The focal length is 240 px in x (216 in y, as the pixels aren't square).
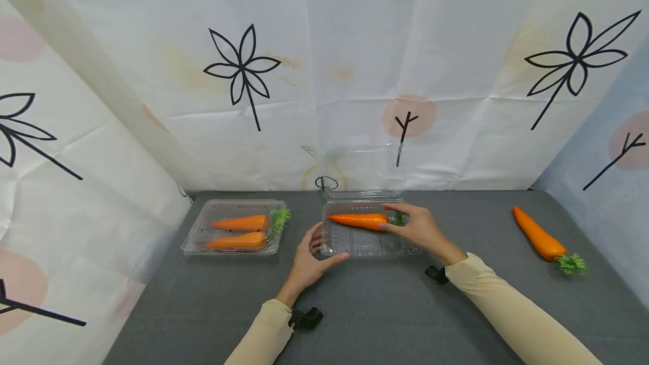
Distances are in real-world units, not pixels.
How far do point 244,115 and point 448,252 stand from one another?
49.7 cm

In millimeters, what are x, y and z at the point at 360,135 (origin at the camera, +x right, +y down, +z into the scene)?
(81, -122, 567)

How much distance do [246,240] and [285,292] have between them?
18.3 cm

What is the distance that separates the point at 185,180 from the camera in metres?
0.712

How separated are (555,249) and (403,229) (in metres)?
0.328

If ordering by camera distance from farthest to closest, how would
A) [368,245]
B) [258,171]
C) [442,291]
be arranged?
[258,171] → [368,245] → [442,291]

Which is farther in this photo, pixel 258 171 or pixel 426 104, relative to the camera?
pixel 258 171

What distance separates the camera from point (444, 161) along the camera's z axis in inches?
23.74

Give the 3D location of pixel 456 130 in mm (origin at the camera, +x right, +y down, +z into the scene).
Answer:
(298, -131, 542)

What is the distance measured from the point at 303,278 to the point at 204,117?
41.5cm

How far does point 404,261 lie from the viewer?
533 mm

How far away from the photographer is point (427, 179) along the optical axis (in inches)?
25.35

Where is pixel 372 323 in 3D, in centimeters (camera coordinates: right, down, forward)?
(8.8, 30.0, 45.3)

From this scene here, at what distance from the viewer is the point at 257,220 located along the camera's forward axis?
594 millimetres

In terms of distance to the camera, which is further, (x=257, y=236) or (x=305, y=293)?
(x=257, y=236)

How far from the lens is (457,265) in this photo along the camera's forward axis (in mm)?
392

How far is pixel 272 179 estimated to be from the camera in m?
0.688

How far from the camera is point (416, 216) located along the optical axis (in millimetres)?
462

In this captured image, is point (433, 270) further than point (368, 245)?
No

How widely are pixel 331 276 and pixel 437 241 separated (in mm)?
235

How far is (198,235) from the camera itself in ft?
1.837

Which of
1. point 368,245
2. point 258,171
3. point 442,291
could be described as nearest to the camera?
point 442,291

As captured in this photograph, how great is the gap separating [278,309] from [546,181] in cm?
76.8
